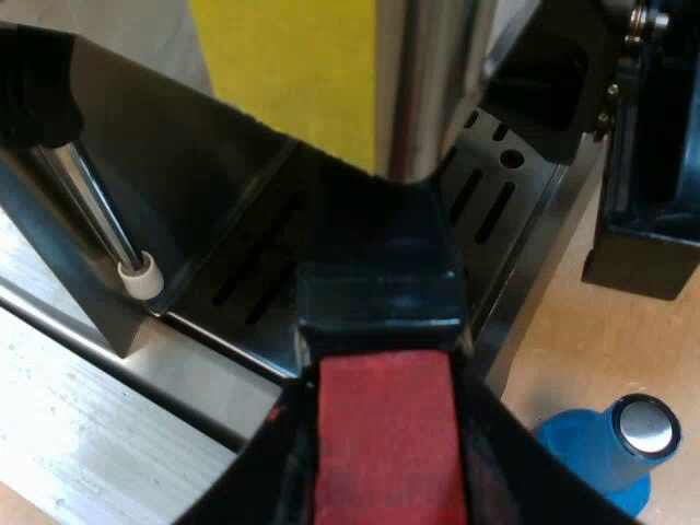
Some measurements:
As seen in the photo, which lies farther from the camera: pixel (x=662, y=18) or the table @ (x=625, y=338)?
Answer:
My answer is the table @ (x=625, y=338).
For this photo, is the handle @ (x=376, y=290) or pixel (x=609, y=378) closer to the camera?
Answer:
The handle @ (x=376, y=290) is closest.
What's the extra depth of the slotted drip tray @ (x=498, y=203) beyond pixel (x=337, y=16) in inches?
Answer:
That's about 8.6 in.
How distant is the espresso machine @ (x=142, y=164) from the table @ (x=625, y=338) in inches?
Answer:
9.3 in
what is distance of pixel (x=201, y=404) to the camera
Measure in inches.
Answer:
I'd say 9.7 in.
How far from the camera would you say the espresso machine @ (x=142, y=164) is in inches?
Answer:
Somewhere near 8.2 in.
